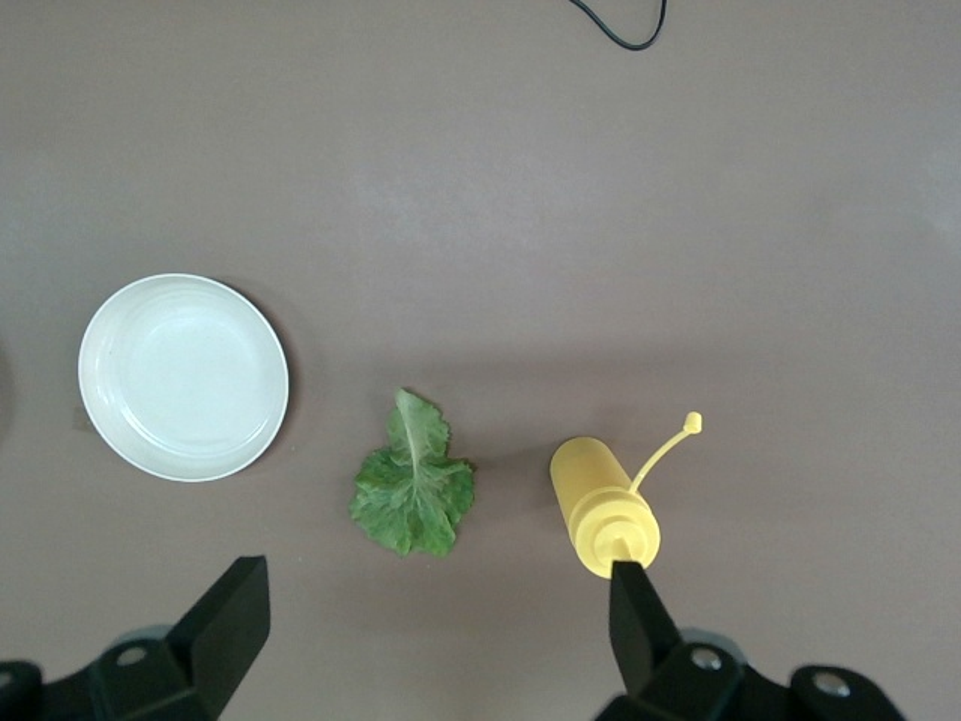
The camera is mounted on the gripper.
quick q: the cream plate located at 182,368 or the green leaf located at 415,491, which is smaller in real life?
Answer: the green leaf
If the cream plate located at 182,368 were picked up and set down at the yellow squeeze bottle, which way would it have moved across the image: left or right?
Answer: right
The green leaf is fixed in place; which horizontal direction should the cream plate located at 182,368 be shifted to reach it?
Answer: right
As seen in the frame, should the cream plate located at 182,368 be carried up or down to reach the green leaf?
Answer: down
